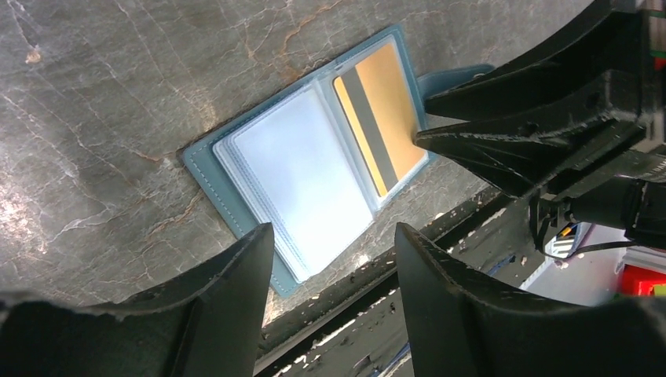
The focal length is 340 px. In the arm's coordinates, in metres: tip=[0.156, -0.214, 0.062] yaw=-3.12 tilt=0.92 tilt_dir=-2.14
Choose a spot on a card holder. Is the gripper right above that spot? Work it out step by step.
Card holder: pixel (304, 166)
Going straight down, the gripper lands at: (285, 213)
Error right in the image ≈ 0.012 m
Error up in the image ≈ 0.026 m
Image right, in the arm's axes = (cos(yaw), sin(yaw)) = (cos(-3.12), sin(-3.12)) = (-1.000, -0.022)
Image up, in the arm's axes = (-sin(yaw), cos(yaw)) = (0.022, -1.000)
Move = error right × image right + error up × image up = 0.012 × (-1.000, -0.022) + 0.026 × (0.022, -1.000) = (-0.011, -0.026) m
Target = tip + move = (0.156, -0.214) + (-0.011, -0.026) = (0.145, -0.240) m
Distance to move = √((-0.011)² + (-0.026)²) = 0.028 m
Lined up (within 0.02 m)? 0.028 ≥ 0.02, so no
